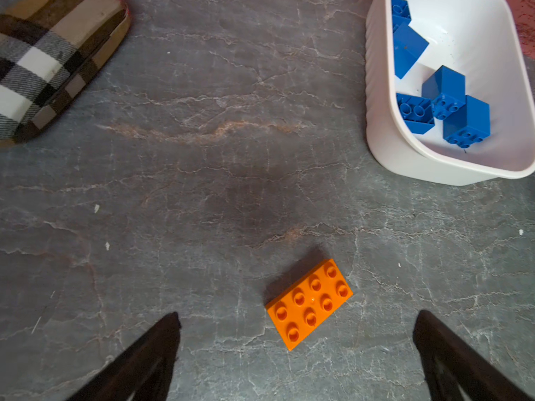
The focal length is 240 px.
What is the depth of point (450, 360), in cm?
7.3
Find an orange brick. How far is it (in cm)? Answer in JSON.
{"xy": [309, 304], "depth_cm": 18.4}
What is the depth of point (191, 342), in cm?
17.6
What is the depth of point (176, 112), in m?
0.220
